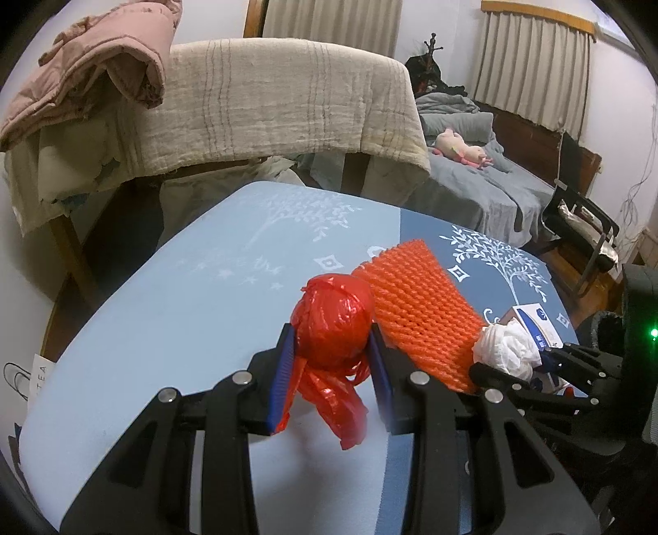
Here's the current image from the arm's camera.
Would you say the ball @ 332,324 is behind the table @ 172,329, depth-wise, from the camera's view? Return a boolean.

False

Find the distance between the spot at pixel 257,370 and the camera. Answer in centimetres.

The spot at pixel 257,370 sits about 8.3 cm away.

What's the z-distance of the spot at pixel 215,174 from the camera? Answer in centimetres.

It's 168.0 cm away.

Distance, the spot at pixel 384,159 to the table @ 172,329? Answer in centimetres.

The distance is about 59.4 cm.

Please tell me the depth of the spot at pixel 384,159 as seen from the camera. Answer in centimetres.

About 59.3 cm.

